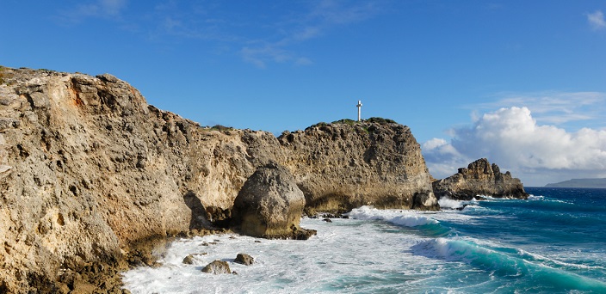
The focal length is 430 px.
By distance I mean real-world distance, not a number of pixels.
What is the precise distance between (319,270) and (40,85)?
1167cm

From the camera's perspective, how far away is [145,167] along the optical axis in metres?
18.8

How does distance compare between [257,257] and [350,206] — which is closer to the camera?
[257,257]

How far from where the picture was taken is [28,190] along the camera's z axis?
38.7 ft

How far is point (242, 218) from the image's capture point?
22.6 meters

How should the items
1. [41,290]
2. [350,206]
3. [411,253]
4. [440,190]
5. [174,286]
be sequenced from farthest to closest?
[440,190]
[350,206]
[411,253]
[174,286]
[41,290]

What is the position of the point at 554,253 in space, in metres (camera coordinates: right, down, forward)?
(11.98, 5.06, 20.55)

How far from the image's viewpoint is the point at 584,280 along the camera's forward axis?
1466 cm

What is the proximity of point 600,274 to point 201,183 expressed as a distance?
63.5 ft

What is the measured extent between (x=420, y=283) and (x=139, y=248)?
10.3m

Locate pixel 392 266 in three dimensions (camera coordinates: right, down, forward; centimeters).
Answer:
(354, 472, 1698)

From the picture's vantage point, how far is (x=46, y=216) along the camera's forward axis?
1234 centimetres

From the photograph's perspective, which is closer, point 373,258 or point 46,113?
point 46,113

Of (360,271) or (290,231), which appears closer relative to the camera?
(360,271)

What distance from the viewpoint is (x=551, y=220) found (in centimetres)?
3688

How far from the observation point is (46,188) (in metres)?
12.6

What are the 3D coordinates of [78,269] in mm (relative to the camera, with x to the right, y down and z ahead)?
(-6702, 3666, 12906)

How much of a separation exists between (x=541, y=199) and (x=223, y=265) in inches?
3034

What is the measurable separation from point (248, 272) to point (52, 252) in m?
6.22

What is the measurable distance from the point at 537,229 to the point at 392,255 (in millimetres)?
17098

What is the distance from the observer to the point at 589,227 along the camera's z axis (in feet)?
106

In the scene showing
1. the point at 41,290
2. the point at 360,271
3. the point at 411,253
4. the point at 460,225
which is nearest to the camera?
the point at 41,290

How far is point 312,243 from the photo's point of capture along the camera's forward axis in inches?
838
